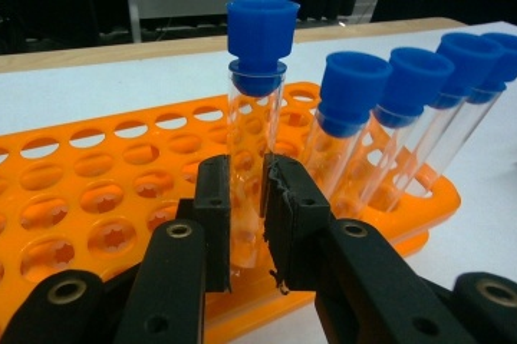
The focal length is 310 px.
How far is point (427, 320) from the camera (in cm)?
4.7
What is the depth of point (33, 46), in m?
1.729
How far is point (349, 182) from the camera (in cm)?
11.4
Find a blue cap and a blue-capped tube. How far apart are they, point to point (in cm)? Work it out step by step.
Blue cap: at (356, 73), depth ≈ 7.4 cm
Blue-capped tube: at (262, 19), depth ≈ 6.0 cm
Difference in the image plane ≈ 2.5 cm
Depth difference = 7.4 - 6.0 = 1.4 cm
Distance = √(difference in the image plane² + depth difference²) = √(2.5² + 1.4²) = 2.9 cm
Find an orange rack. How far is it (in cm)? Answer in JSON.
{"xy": [43, 201], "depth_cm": 13.1}
